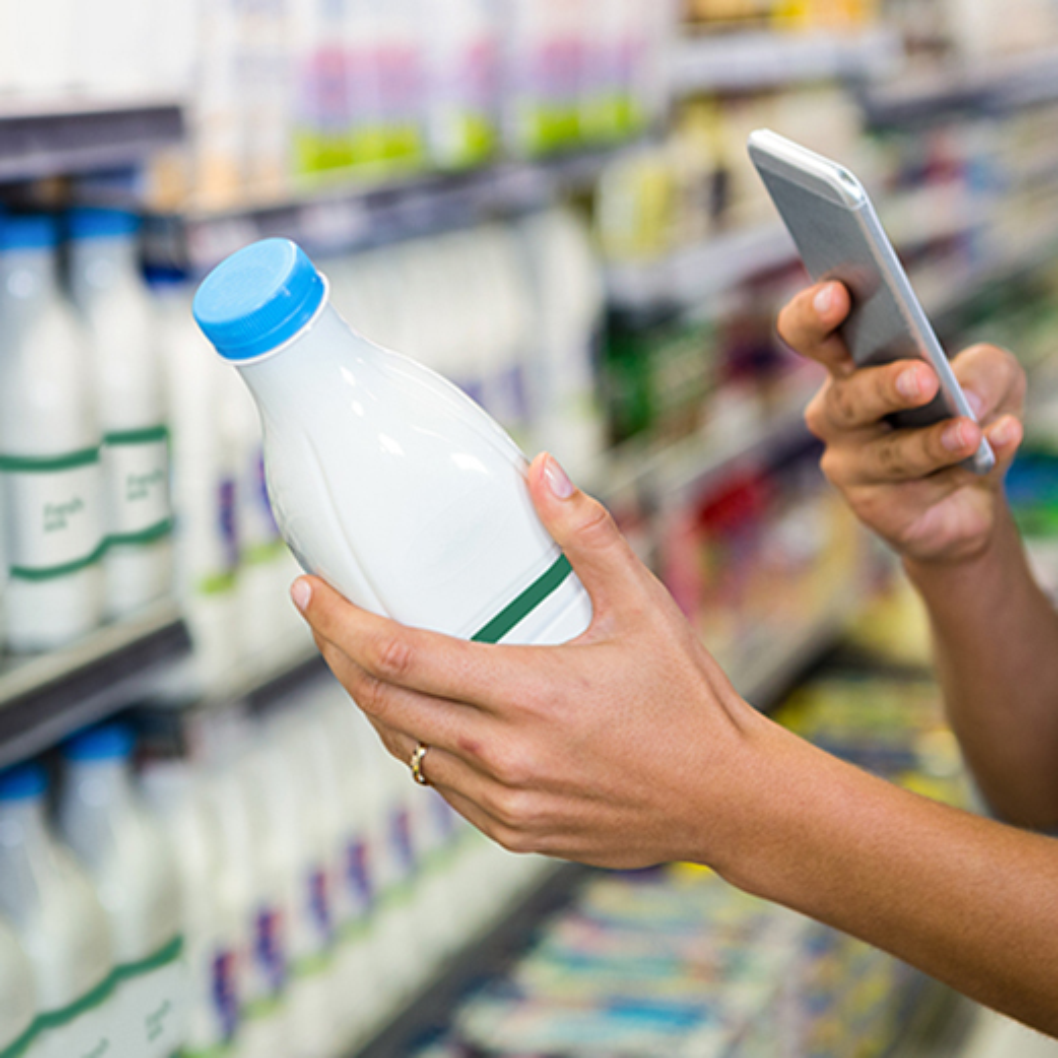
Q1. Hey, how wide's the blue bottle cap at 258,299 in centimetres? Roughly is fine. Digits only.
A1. 4

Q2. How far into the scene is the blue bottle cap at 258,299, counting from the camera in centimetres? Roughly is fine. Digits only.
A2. 67

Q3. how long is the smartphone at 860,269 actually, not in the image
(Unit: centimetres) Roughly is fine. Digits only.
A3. 16

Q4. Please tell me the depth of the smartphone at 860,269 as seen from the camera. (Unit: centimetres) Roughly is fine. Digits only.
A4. 81

